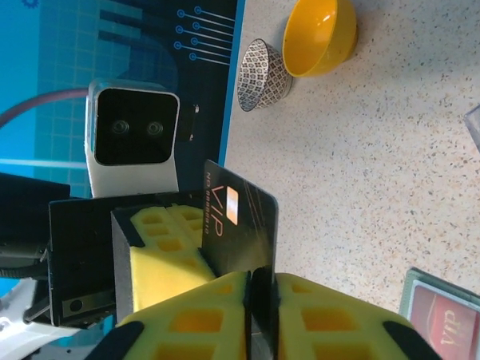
Suppose the black card at pixel [240, 211] and the red credit card at pixel [448, 324] swapped spots. In the image, which side of the red credit card at pixel [448, 324] would the black card at pixel [240, 211] then be on: right or left?
right
Would it be wrong to say the red credit card at pixel [448, 324] is in the left half of the picture?
yes
Moving straight from the camera at a steady speed, which of the black card at pixel [240, 211] or the red credit card at pixel [448, 324] would be reached later?
the red credit card
Sliding a ruler held flat across the picture from its top edge downward, which of the black card at pixel [240, 211] or the red credit card at pixel [448, 324] does the ruler reach first?
the black card
